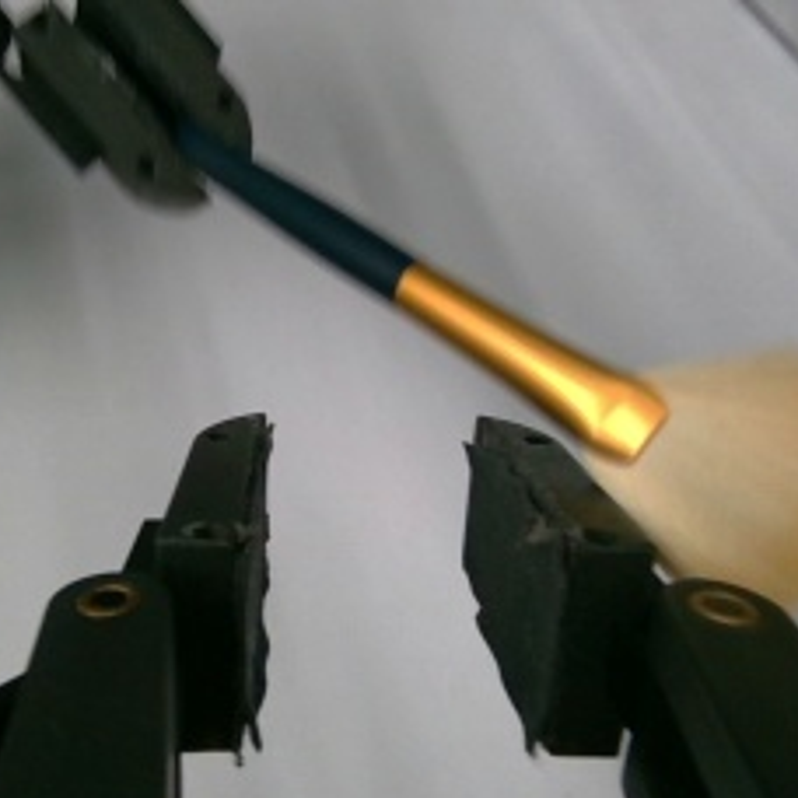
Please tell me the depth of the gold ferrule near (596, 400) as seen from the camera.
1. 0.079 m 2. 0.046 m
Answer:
1
